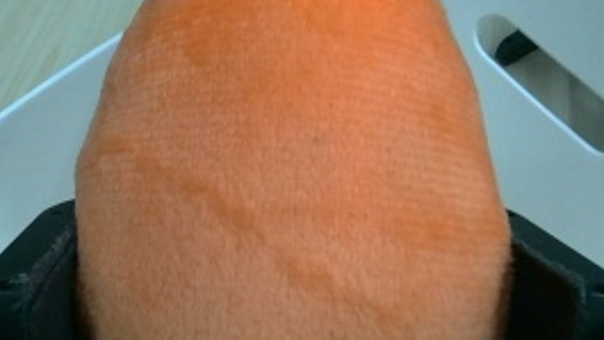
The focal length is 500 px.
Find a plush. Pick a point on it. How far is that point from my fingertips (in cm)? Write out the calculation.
Where the fingertips would meet: at (272, 229), depth ≈ 11.4 cm
Plush: at (292, 213), depth ≈ 6.5 cm
Forward = object depth - fingertip depth = 6.5 - 11.4 = -4.9 cm
Right of the fingertips ≈ -0.1 cm
Down from the fingertips ≈ -0.5 cm
Straight-line distance = √(forward² + right² + down²) = √((-4.9)² + (-0.1)² + (-0.5)²) = 4.9 cm
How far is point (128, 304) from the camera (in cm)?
7.1
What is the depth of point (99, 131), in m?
0.08
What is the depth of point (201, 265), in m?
0.07
